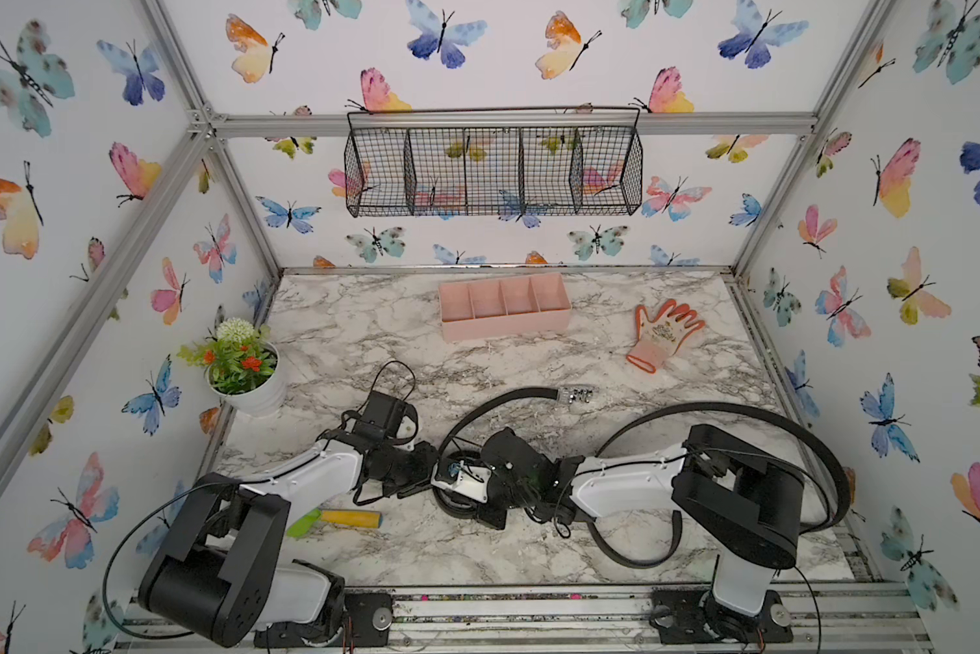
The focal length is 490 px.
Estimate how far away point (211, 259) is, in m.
1.018
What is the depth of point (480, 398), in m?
1.007
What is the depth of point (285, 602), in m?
0.555
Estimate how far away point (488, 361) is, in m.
1.062
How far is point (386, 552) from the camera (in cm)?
82.1
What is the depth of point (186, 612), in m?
0.423
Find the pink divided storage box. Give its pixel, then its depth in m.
(511, 304), 1.165 m
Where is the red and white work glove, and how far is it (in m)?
(658, 338), 1.089 m
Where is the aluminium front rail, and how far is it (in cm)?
(417, 611), 76.5 cm
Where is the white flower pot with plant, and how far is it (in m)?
(240, 359), 0.870 m
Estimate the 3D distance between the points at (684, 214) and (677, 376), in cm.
39.4
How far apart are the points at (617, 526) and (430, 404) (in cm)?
41.5
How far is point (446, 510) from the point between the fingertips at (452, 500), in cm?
2.0
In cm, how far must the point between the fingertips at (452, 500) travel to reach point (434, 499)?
3.8
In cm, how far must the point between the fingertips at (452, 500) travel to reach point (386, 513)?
12.2
